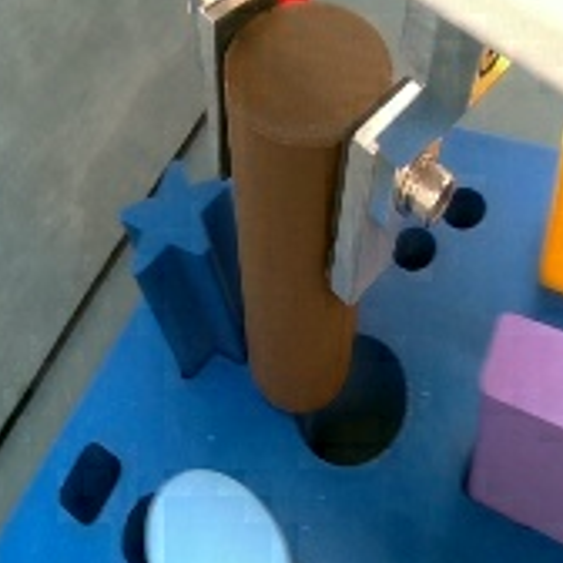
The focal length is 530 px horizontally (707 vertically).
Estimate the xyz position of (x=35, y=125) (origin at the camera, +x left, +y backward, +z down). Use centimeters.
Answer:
(15.2, -31.9, -7.2)

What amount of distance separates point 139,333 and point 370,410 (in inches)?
4.26

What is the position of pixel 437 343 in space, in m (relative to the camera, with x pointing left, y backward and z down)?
(-0.059, -0.201, 0.018)

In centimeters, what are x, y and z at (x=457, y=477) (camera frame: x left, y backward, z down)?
(-5.8, -17.4, 4.9)

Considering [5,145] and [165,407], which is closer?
[165,407]

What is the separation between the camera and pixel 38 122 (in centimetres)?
32.1

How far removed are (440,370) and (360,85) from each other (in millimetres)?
96

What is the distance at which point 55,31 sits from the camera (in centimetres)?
33.5

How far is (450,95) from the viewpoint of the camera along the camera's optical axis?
112 millimetres

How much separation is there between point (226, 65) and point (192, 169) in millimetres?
235

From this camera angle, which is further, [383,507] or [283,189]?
[383,507]

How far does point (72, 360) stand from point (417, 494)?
0.702 feet

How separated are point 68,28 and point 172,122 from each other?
79mm

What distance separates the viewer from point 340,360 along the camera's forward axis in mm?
189

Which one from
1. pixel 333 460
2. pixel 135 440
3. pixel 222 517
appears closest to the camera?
pixel 222 517

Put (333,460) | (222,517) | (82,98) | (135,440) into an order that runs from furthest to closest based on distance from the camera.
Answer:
1. (82,98)
2. (333,460)
3. (135,440)
4. (222,517)

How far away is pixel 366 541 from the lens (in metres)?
0.17

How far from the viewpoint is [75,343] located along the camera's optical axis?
0.31 m

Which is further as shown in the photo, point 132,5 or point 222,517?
point 132,5

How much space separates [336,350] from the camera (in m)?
0.18

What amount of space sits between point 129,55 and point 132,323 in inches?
7.07

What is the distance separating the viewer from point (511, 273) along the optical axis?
208 mm

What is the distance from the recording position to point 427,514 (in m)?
0.17
